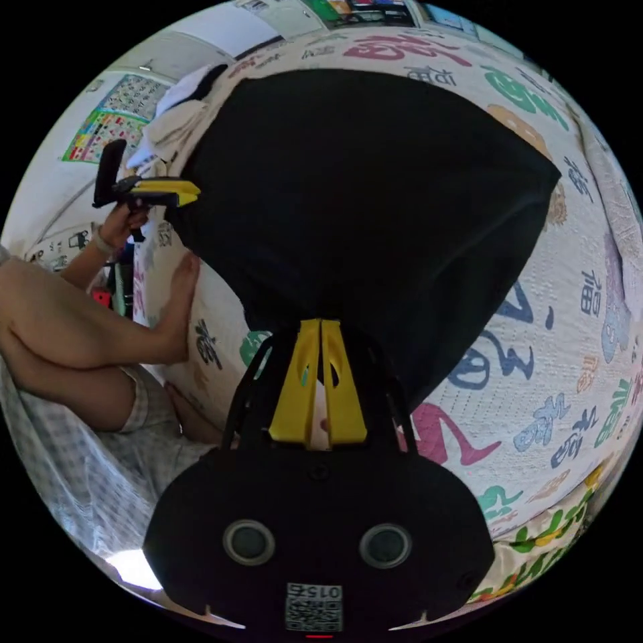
point 350,419 z distance from camera (meters): 0.064
point 228,320 depth estimate (meters): 0.234
farther of point 441,356 and point 188,372: point 188,372
